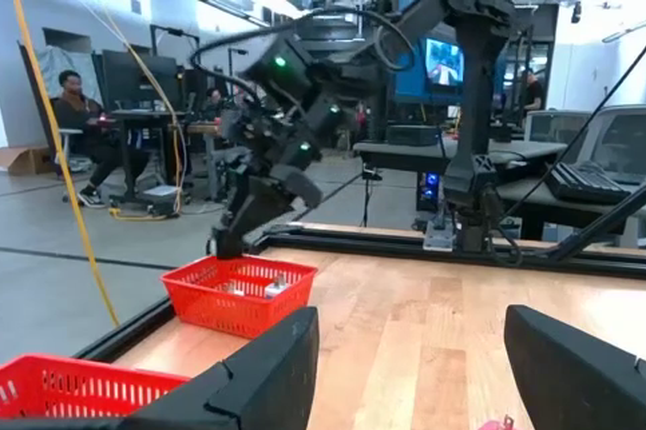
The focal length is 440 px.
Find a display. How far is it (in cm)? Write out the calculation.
Position in the image: (444, 59)
Edges: (444, 43), (444, 84)
Size in pixels = 84 - 43 = 41 px
Real size ≈ 11.1 cm
Depth = focal length · real size / size in pixels = 440 · 11.1 / 41 = 119.1 cm
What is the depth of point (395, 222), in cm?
340.3
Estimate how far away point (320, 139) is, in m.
0.513
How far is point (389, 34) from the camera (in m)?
0.538
